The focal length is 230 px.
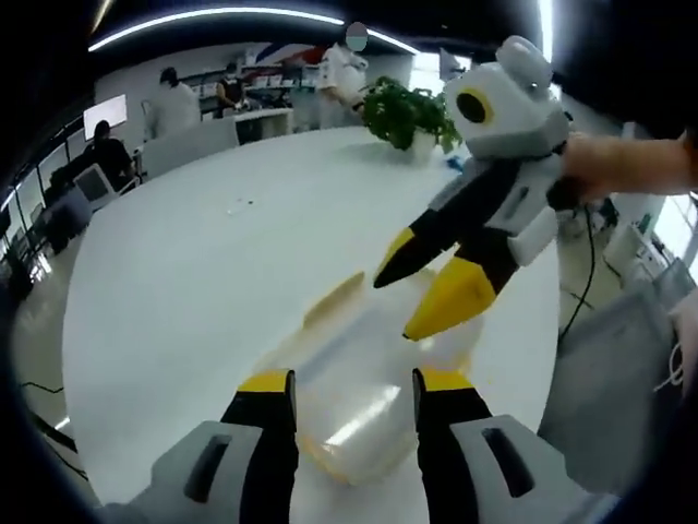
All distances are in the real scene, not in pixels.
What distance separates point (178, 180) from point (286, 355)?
28.56 inches

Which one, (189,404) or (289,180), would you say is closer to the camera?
(189,404)

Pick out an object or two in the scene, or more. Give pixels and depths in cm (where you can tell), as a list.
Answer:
- yellow latch (334, 297): 27.1 cm
- clear plastic food container (351, 420)
- grey chair (622, 371)
- round white table (218, 273): 28.3 cm
- potted green plant (409, 109): 57.9 cm

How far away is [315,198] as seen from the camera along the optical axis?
46.2 centimetres

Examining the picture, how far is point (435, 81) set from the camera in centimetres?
388.4

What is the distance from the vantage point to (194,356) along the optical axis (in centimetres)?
18.9

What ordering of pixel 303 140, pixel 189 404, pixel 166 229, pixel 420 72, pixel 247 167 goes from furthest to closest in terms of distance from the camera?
pixel 420 72 > pixel 303 140 > pixel 247 167 > pixel 166 229 > pixel 189 404

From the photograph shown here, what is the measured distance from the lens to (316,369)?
7.96 inches

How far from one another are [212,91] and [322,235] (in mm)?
4826

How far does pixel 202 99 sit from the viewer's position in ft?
9.18

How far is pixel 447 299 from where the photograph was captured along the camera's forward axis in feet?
0.32

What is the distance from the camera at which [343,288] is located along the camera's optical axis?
281 mm

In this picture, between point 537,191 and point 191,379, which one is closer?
point 537,191

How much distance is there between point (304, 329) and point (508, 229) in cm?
21.0

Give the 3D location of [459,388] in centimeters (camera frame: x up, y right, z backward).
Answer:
(-5.1, 4.2, -7.7)

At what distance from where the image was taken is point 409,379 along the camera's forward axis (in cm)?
20.0

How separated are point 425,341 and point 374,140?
998 mm

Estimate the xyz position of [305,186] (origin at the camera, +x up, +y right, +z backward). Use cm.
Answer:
(17.6, -11.5, -50.8)
